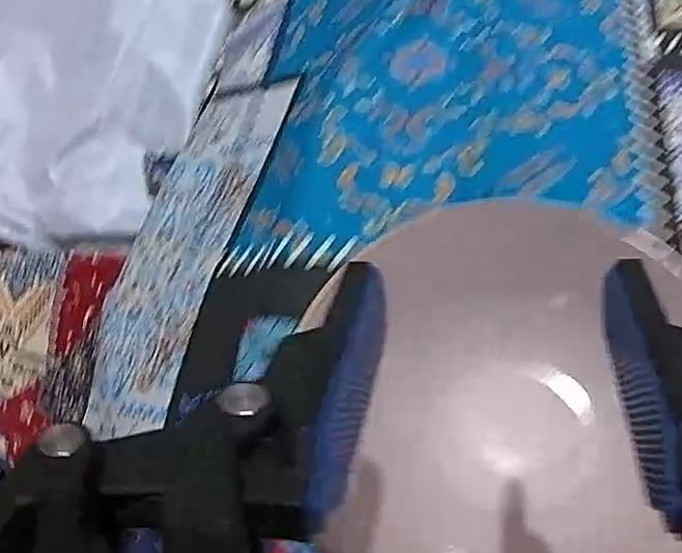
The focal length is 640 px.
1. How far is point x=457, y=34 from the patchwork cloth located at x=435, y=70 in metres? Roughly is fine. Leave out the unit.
0.03
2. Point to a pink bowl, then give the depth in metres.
x=507, y=424, 0.23 m
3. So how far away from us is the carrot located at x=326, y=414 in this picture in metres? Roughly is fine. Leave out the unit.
not in the image
